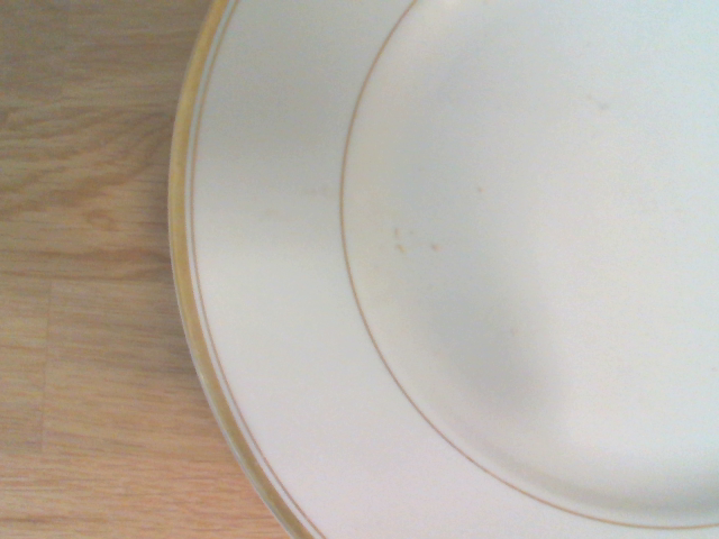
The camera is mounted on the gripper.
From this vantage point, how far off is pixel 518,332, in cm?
The depth is 19.2 cm.
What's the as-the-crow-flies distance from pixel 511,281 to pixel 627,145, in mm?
It's about 50 mm.
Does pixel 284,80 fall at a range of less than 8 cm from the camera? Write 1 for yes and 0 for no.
0
